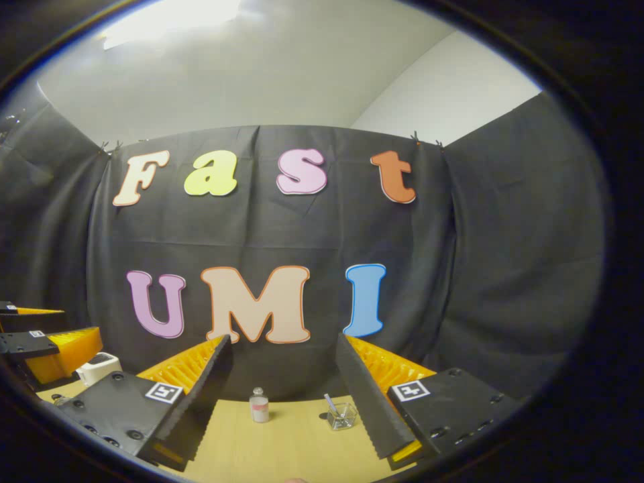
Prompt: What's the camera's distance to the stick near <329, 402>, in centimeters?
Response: 50.7 cm

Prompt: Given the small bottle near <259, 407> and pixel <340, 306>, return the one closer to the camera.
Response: The small bottle near <259, 407>

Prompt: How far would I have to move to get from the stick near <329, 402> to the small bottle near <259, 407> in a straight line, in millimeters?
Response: 219 mm

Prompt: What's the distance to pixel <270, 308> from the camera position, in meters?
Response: 0.675 m

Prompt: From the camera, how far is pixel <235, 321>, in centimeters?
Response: 64.6 cm

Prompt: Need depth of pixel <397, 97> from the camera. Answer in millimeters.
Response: 1631 mm

